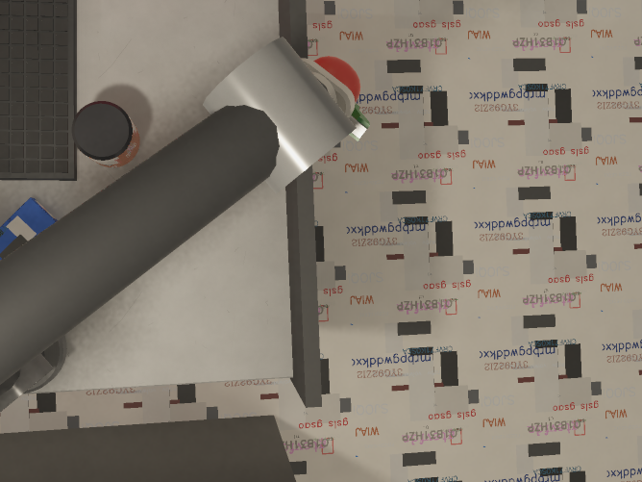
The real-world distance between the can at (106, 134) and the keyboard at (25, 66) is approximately 0.18 m.
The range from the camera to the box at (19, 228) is 1.10 m.
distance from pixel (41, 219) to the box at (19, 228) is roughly 0.03 m
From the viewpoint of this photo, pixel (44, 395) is 1.91 m away.
